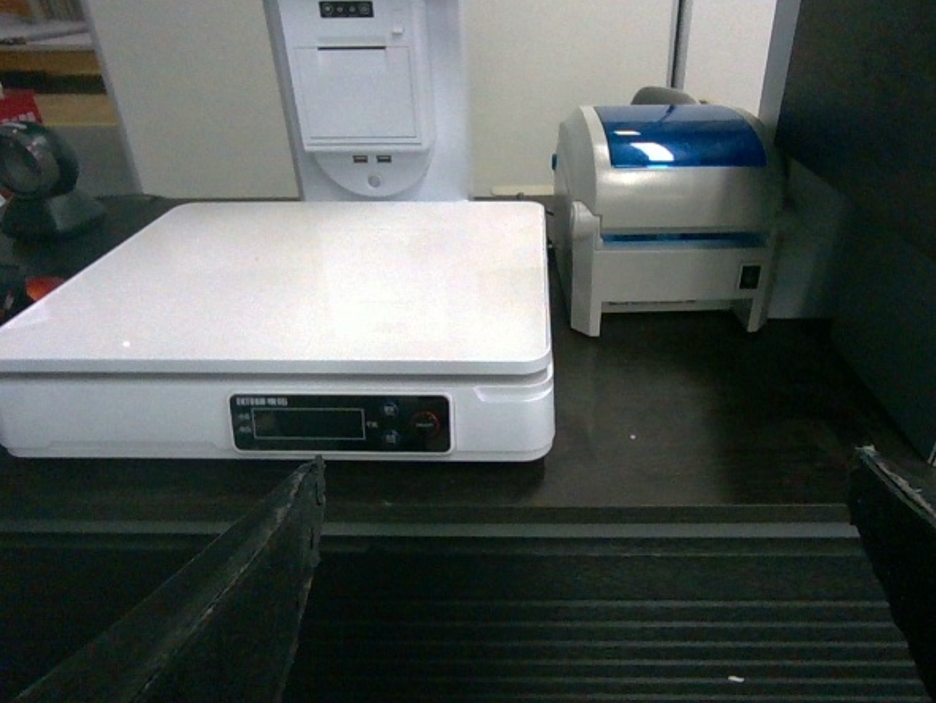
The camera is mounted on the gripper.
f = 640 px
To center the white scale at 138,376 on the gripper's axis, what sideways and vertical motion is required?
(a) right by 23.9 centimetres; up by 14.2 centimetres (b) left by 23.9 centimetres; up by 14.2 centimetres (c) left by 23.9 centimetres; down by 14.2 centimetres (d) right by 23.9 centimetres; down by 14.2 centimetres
(c)
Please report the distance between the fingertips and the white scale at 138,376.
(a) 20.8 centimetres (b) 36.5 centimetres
(b)
